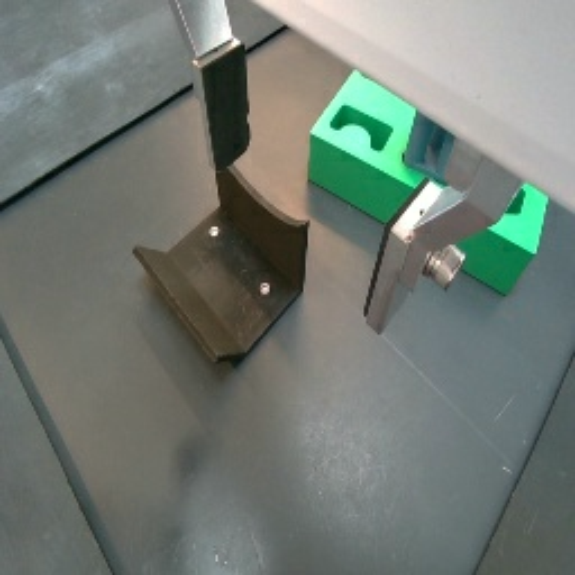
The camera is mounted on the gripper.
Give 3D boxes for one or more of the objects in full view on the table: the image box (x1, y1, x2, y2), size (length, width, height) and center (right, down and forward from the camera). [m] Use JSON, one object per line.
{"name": "black plastic bracket", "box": [135, 168, 308, 362], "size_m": [0.118, 0.106, 0.061], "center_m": [-0.061, -0.016, 0.320]}

